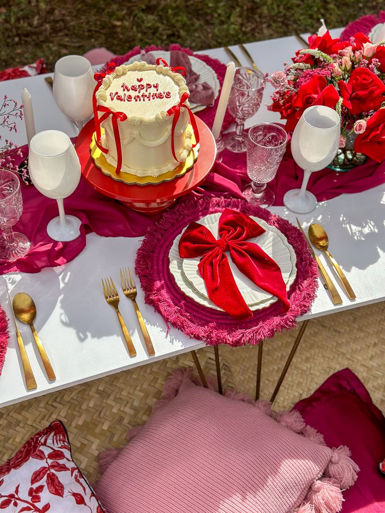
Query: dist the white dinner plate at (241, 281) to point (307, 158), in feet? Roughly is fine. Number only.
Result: 1
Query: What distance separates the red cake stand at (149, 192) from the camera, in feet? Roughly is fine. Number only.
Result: 6
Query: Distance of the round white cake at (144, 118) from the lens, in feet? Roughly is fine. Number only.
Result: 5
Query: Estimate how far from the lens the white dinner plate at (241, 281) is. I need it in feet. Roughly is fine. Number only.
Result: 6
